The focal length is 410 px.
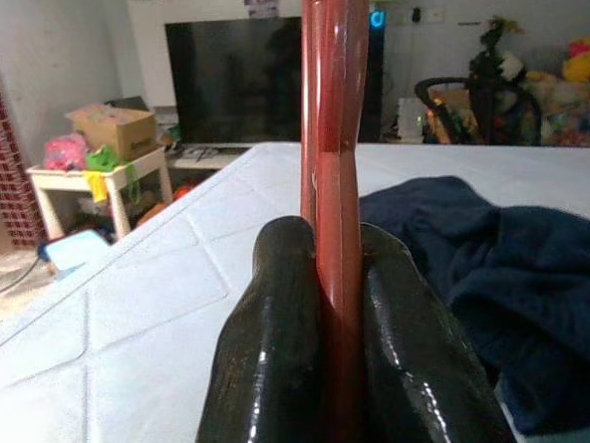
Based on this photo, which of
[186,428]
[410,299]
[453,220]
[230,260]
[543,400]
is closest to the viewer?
[410,299]

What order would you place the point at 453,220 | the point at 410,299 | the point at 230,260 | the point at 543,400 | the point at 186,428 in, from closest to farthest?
the point at 410,299 < the point at 543,400 < the point at 186,428 < the point at 453,220 < the point at 230,260

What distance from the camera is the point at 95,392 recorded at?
26.4cm

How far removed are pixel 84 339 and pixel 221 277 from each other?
0.121 meters

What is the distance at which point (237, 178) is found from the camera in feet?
2.184

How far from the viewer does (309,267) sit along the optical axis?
0.231 ft

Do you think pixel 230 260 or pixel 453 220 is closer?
pixel 453 220

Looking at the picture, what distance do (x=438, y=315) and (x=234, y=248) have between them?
0.385m

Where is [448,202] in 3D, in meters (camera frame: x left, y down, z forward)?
(-0.169, -0.021, 0.448)

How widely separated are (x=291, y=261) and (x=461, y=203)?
0.421 m

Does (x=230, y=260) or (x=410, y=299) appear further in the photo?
(x=230, y=260)

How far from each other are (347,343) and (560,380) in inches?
7.42

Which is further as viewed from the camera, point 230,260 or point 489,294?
point 230,260

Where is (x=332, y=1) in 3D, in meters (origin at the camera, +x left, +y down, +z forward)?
(-0.008, -0.044, 0.081)

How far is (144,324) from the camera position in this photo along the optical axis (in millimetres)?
324

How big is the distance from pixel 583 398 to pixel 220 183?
1.756 feet

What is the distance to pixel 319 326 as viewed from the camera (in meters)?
0.061

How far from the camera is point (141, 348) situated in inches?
11.81

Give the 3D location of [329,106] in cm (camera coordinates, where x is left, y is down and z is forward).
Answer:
(-0.7, -2.3, 8.1)

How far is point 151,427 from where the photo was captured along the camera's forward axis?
238mm

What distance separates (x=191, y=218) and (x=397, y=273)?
1.552 ft

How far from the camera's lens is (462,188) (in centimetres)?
51.5

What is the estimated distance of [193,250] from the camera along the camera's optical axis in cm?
43.6
